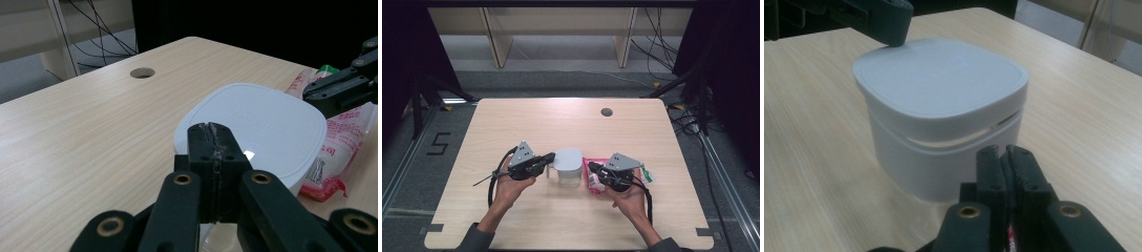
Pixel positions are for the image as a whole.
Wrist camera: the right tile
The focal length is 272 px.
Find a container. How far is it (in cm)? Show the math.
Location: (937, 94)
Endpoints: (873, 135), (1025, 92)
Size in pixels = √((1025 - 873)² + (135 - 92)²) = 158 px
Physical size ≈ 8.1 cm
Distance from the camera = focal length · physical size / size in pixels = 272 · 8.1 / 158 = 13.9 cm
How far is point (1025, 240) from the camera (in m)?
0.08
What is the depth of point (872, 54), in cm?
15.5
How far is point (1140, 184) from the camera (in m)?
0.25
